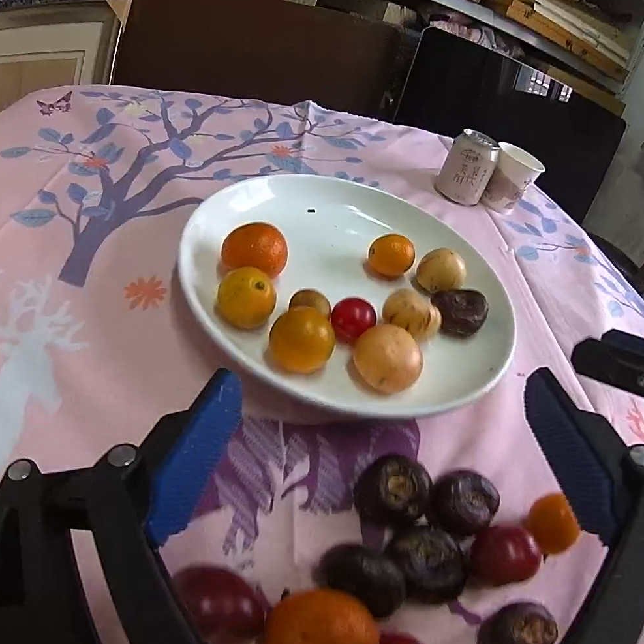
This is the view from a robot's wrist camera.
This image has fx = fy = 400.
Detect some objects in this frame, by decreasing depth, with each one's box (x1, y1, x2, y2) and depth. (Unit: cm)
black flat screen television: [394, 28, 626, 223]; 111.9 cm
white paper cup: [481, 142, 545, 213]; 49.7 cm
silver beverage can: [434, 129, 500, 206]; 49.1 cm
white oval plate: [178, 175, 515, 418]; 36.7 cm
beige round potato: [416, 248, 467, 294]; 32.0 cm
dark brown dried fruit: [431, 289, 489, 338]; 29.8 cm
beige round potato: [382, 288, 442, 342]; 25.8 cm
red cherry tomato: [330, 297, 376, 345]; 25.2 cm
beige round potato: [352, 324, 423, 395]; 22.9 cm
yellow round fruit: [216, 267, 277, 330]; 22.0 cm
yellow round fruit: [269, 306, 335, 374]; 21.3 cm
dark brown dried fruit: [427, 470, 500, 538]; 18.1 cm
dark brown dried fruit: [354, 454, 431, 527]; 17.9 cm
dark brown dried fruit: [386, 527, 467, 604]; 15.2 cm
red cherry tomato: [470, 525, 543, 586]; 15.1 cm
dark brown dried fruit: [316, 544, 406, 619]; 13.0 cm

